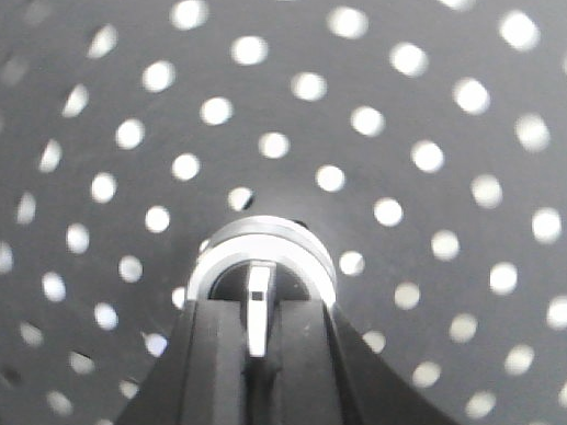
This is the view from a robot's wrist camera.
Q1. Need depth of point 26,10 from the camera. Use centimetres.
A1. 12.7

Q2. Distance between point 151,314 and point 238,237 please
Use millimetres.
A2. 48

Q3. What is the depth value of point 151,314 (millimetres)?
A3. 151

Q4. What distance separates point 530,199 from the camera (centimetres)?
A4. 13.5

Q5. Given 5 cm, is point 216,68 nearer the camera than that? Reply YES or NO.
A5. NO.

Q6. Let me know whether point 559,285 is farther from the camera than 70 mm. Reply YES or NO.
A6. YES.

